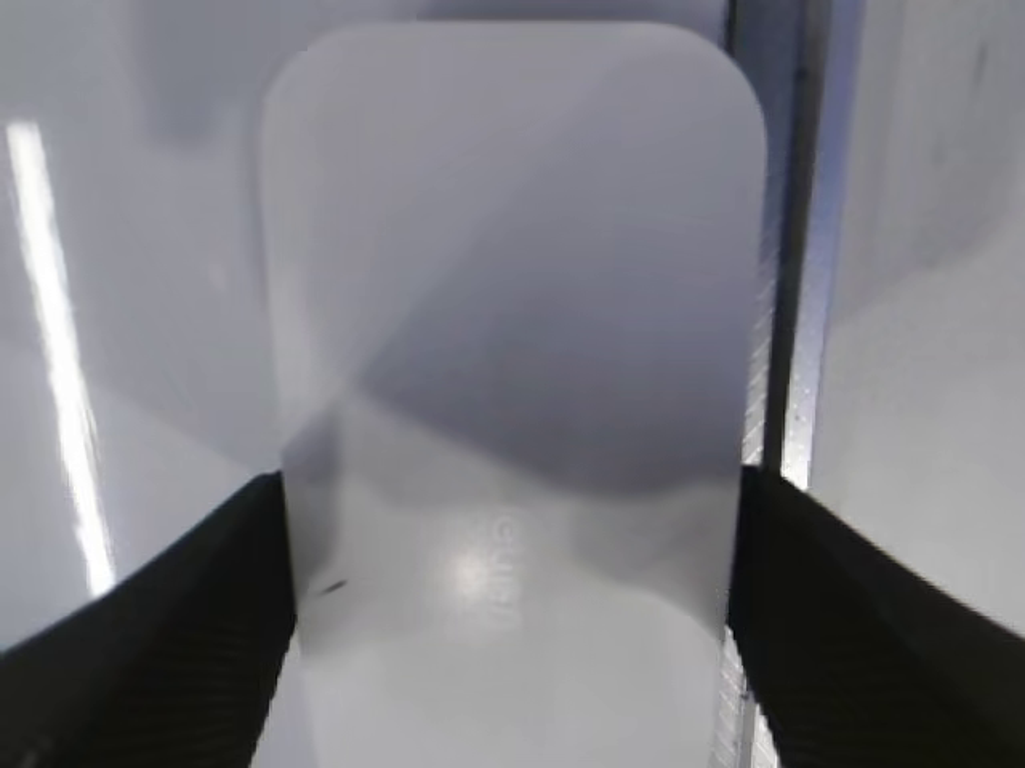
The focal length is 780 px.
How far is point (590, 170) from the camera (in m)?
0.093
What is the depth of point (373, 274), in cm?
9.6
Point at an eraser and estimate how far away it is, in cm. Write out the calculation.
Position in the image: (513, 354)
Edge pixels: (279, 384), (745, 384)
Apparent size = 745 - 279 = 466 px
Physical size ≈ 5.9 cm
Distance = focal length · physical size / apparent size = 780 · 5.9 / 466 = 9.9 cm
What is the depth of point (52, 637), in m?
0.077
